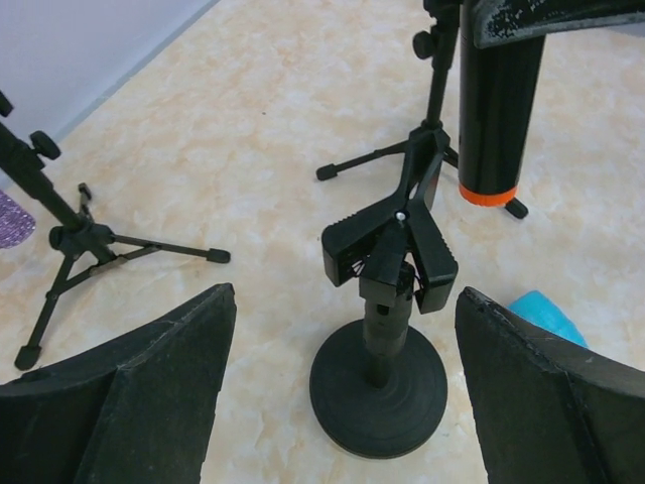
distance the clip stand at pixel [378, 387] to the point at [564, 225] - 24.9 centimeters
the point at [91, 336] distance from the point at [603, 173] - 53.2 centimeters
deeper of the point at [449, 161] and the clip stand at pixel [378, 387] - the point at [449, 161]
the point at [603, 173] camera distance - 44.8 centimeters
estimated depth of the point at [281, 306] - 39.8 centimeters
